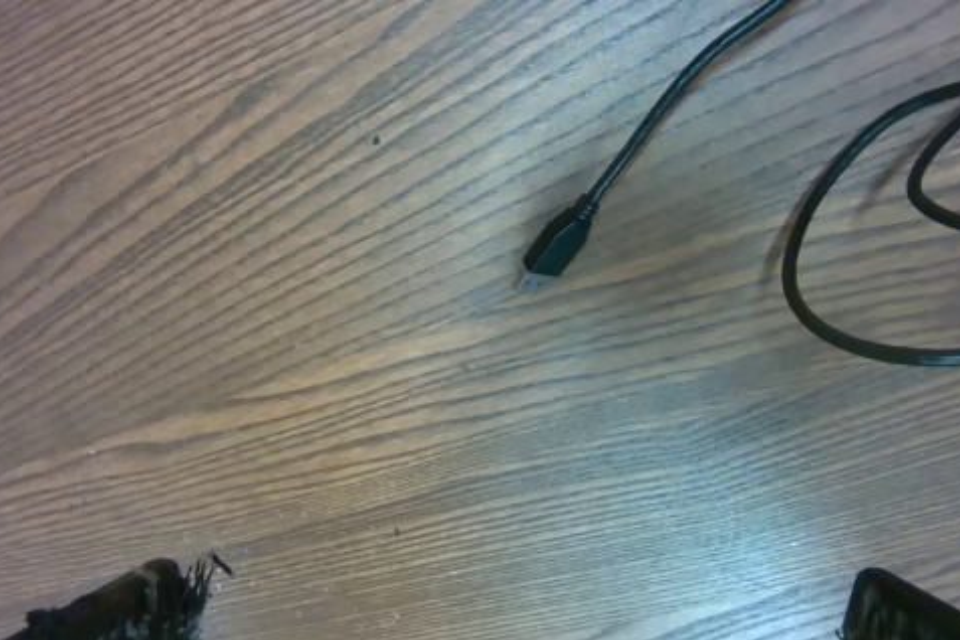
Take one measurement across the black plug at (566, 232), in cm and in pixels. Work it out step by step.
Physical size ≈ 4.4 cm
Endpoints: (523, 287), (591, 202)
Size in pixels = √((591 − 523)² + (287 − 202)²) = 109 px
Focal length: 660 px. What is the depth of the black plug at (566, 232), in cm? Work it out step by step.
Depth = focal length × physical size ÷ size in pixels = 660 × 4.4 ÷ 109 = 26.6 cm
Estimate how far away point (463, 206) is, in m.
0.267
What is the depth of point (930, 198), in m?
0.239
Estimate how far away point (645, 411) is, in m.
0.280
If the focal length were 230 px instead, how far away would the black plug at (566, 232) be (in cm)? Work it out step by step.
Depth = focal length × physical size ÷ size in pixels = 230 × 4.4 ÷ 109 = 9.3 cm
